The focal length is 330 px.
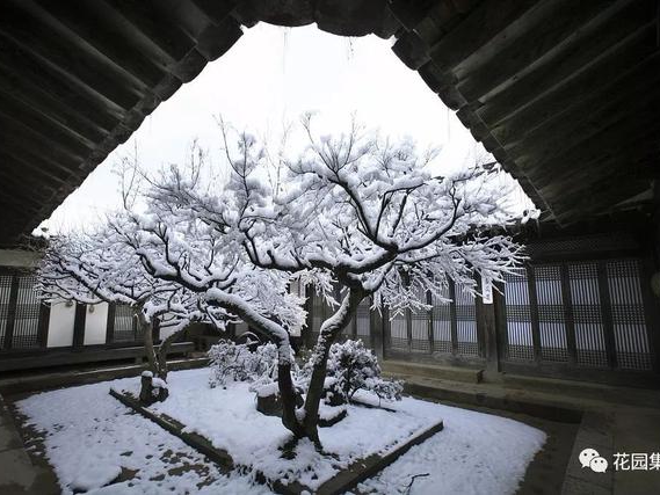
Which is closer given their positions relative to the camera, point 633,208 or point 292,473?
point 292,473

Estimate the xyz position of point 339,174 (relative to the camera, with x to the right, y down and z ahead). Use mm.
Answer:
(107, -881, 4053)

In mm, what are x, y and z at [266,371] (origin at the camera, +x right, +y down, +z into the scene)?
(-1897, 3675, 9818)

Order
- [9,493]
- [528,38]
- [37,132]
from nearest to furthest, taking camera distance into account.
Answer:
[528,38], [37,132], [9,493]

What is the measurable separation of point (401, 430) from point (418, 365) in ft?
16.3

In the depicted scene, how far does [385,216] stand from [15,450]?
22.1 ft

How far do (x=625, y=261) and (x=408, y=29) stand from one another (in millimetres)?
9627

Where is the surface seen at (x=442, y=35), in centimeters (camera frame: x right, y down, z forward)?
(82, -155, 247)

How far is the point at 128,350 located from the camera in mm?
13496

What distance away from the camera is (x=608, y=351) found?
8.76 metres

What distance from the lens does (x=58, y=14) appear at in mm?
1938

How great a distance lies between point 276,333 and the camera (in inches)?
217

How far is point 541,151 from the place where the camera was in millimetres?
4105

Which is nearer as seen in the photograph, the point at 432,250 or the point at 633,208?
the point at 432,250

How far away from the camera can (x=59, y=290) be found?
427 inches

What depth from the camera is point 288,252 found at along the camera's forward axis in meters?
5.57

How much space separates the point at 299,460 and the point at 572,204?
6363 millimetres

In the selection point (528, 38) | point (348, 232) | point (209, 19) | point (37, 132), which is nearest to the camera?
point (209, 19)

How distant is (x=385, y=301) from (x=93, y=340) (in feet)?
39.7

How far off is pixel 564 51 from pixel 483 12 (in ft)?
2.99

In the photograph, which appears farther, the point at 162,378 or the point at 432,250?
the point at 162,378

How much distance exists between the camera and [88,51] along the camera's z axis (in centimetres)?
223

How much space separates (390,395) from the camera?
761 centimetres
